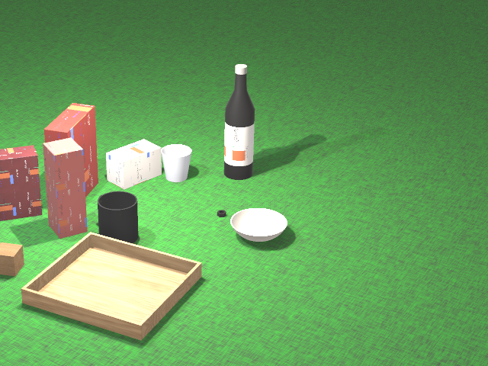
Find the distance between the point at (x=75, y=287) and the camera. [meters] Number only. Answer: 2.13
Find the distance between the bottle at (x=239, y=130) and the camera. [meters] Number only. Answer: 2.53
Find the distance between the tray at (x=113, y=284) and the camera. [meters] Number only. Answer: 2.14
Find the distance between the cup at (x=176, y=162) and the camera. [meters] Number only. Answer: 2.54
